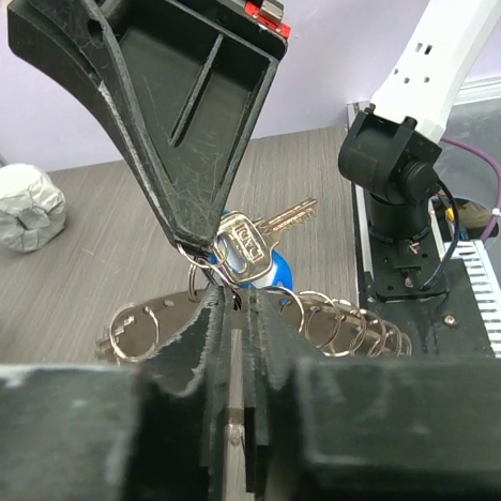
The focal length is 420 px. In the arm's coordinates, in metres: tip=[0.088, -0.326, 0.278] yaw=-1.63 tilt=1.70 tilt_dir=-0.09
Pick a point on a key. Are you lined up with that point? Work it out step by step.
Key: pixel (273, 227)
Where the gripper would land if lowered vertically: (239, 297)
Gap right in the picture ≈ 0.016 m
Gap up in the picture ≈ 0.023 m
Picture right, in the arm's axes = (cos(yaw), sin(yaw)) = (cos(-1.63), sin(-1.63)) = (-0.059, -0.998)
Picture up, in the arm's axes = (-sin(yaw), cos(yaw)) = (0.998, -0.059)
Move = gap right * picture right + gap up * picture up = 0.016 * (-0.059, -0.998) + 0.023 * (0.998, -0.059) = (0.022, -0.017) m
New position = tip + move = (0.088, -0.326) + (0.022, -0.017) = (0.110, -0.343) m
Distance to move = sqrt(0.022^2 + (-0.017)^2) = 0.028 m
Lined up (within 0.02 m)? 0.028 >= 0.02, so no
